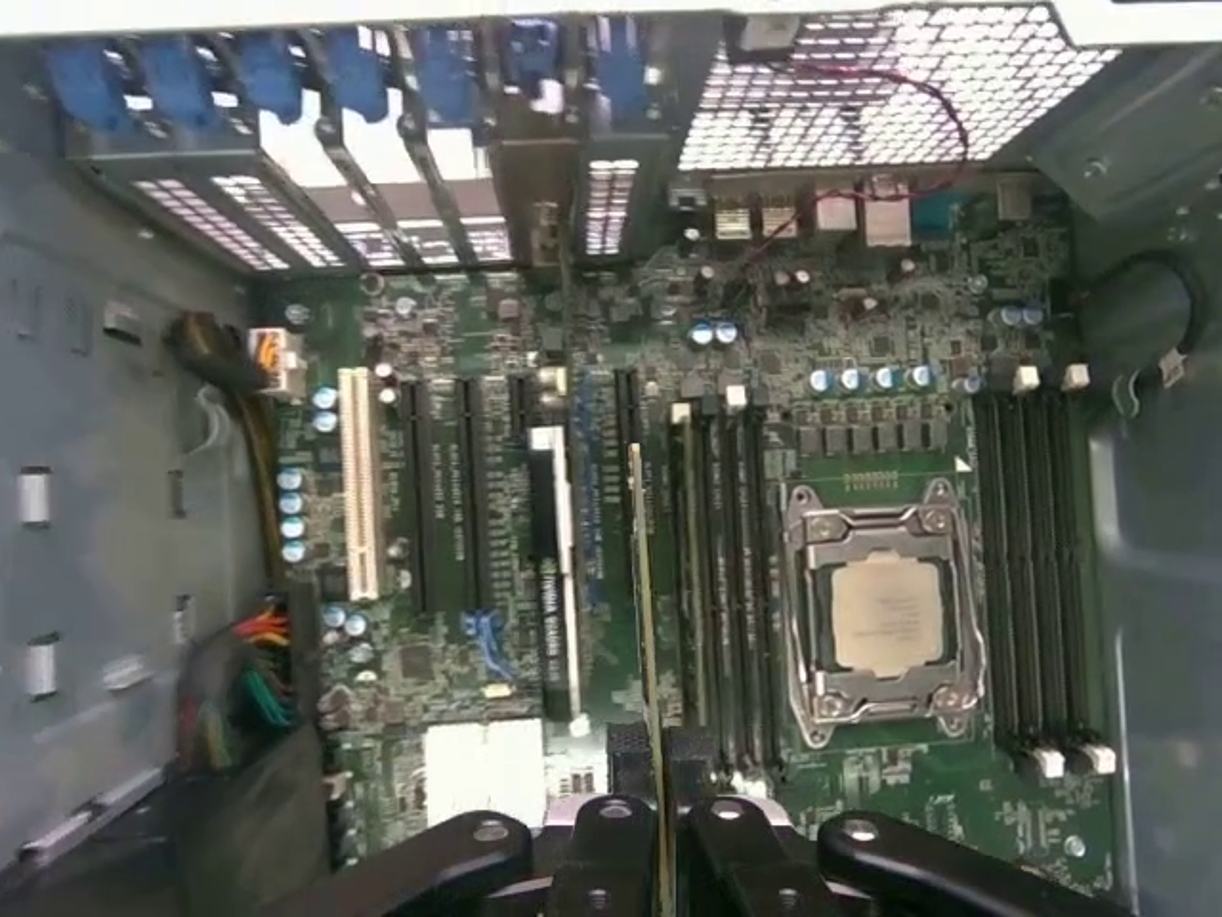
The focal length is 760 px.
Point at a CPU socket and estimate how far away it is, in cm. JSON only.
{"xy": [884, 640], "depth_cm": 29.2}
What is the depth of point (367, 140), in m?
0.190
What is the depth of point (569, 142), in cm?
19.0
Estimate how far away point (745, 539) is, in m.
0.296
